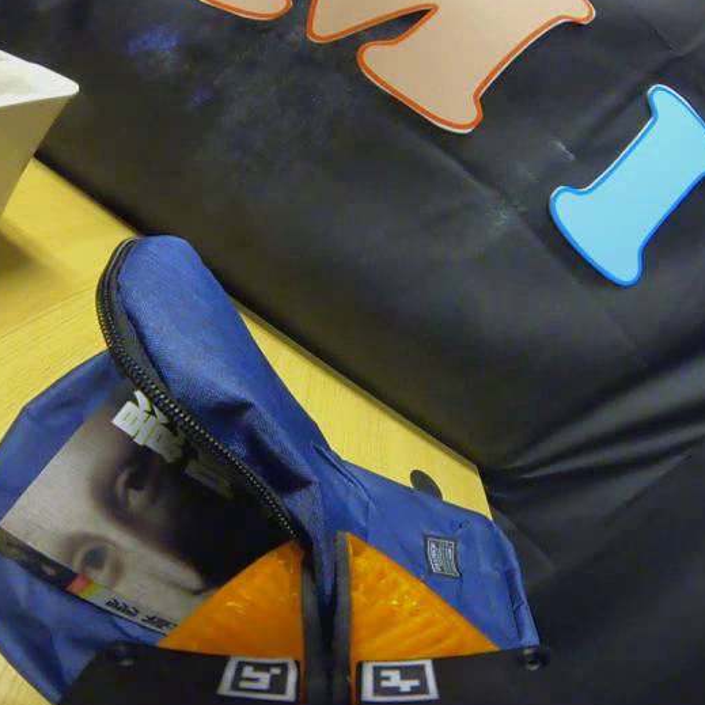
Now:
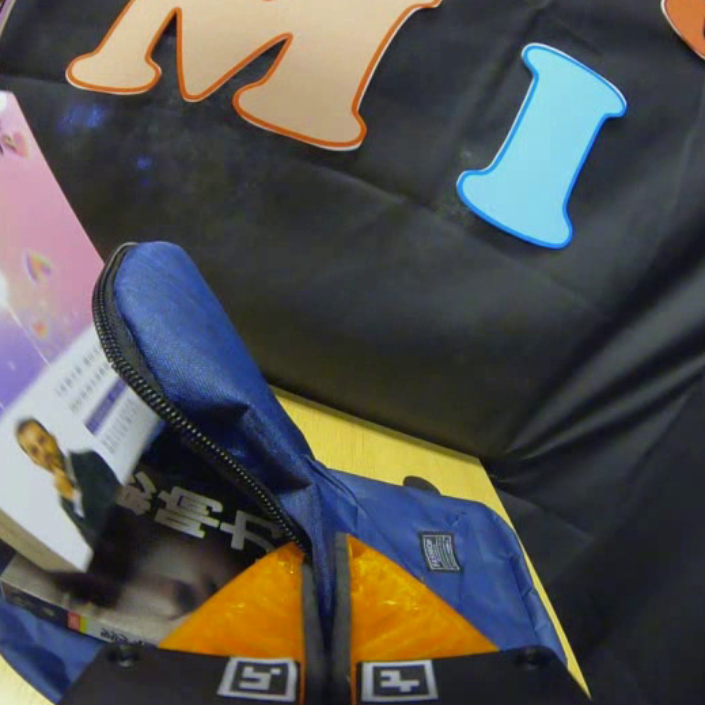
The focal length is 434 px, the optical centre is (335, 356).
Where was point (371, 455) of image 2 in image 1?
[384, 441]
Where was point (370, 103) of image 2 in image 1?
[492, 95]
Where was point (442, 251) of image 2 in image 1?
[515, 257]
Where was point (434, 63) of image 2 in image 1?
[564, 75]
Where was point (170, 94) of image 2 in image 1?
[293, 29]
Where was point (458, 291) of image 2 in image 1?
[517, 299]
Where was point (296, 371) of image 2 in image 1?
[333, 338]
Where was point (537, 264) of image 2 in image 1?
[598, 294]
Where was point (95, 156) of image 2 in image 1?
[192, 70]
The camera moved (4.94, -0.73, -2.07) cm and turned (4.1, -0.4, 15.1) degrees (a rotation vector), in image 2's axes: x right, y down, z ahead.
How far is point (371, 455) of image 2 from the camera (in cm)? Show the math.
Same point in image 1: (384, 441)
Lens distortion: too large to triangulate
Estimated depth ≈ 54.1 cm
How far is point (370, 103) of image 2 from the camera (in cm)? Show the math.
Same point in image 1: (492, 95)
Lens distortion: too large to triangulate
Estimated depth ≈ 40.9 cm
